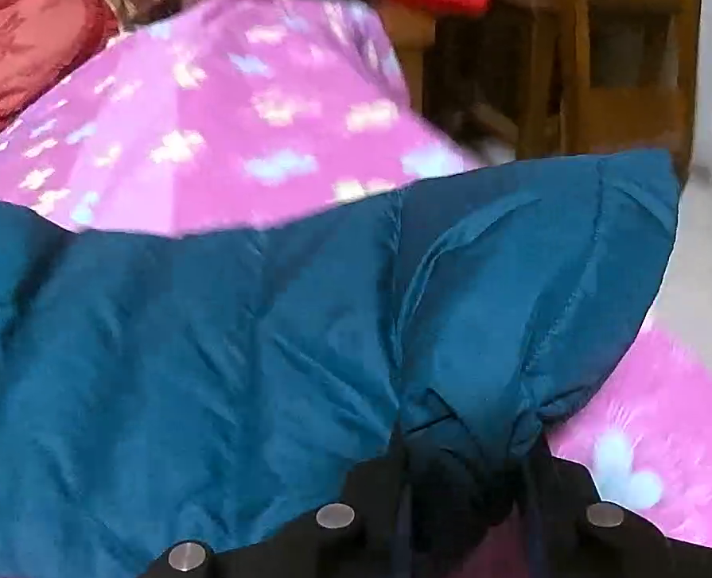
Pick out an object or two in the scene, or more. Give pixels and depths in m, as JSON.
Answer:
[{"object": "bed cover", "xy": [652, 448], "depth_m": 0.144}]

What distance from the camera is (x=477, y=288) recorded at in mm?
114

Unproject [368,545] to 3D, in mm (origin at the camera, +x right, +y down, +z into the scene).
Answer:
(1, 42, 73)

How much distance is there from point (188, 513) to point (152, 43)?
2.335 ft

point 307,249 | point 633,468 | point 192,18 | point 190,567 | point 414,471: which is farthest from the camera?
point 192,18

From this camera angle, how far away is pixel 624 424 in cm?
15.4

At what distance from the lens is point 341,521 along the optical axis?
0.076 m

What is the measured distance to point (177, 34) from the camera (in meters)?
0.641

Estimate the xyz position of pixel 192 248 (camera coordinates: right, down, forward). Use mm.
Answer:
(-75, -18, 215)

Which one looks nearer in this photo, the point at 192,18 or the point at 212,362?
the point at 212,362

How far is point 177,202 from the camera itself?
297 mm

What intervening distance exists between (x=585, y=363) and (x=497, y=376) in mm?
27

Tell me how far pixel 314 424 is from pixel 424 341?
0.050 m

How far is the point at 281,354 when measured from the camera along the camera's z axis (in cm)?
16.3

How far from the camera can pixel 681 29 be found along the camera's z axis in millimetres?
724

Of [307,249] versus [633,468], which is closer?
[633,468]

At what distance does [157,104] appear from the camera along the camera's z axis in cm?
40.8

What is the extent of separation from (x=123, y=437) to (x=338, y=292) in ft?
0.300
